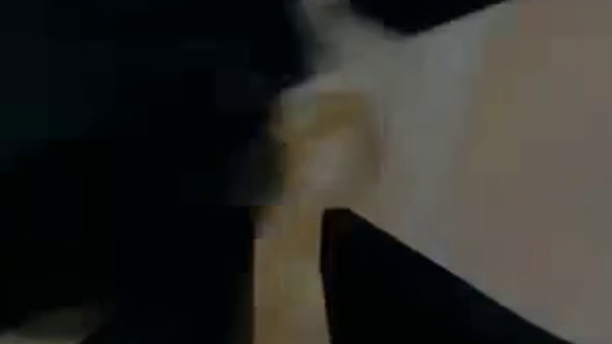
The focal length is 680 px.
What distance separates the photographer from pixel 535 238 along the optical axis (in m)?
0.25

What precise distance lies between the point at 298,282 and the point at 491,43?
0.15 m

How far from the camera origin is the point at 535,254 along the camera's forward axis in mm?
243

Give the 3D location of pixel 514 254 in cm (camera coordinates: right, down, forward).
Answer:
(7.0, 2.8, 24.4)

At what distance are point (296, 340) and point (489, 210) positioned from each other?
8.6 centimetres

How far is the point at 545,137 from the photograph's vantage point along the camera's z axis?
0.893ft

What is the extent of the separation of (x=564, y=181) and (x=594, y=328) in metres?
0.06

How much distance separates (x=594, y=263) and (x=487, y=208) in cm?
3.8

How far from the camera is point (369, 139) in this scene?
0.927 ft

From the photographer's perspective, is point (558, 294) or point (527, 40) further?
point (527, 40)

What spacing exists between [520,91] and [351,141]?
0.07m

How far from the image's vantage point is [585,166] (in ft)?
0.86

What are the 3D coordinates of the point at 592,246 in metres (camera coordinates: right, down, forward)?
(0.094, 0.024, 0.242)

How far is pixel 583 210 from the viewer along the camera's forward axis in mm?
251

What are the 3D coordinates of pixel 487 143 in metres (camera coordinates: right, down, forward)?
(0.069, -0.012, 0.274)

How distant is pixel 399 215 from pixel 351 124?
0.05m

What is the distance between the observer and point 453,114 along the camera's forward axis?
0.29 m

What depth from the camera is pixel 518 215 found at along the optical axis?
0.25 meters

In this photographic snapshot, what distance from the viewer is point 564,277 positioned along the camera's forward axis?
0.24 metres
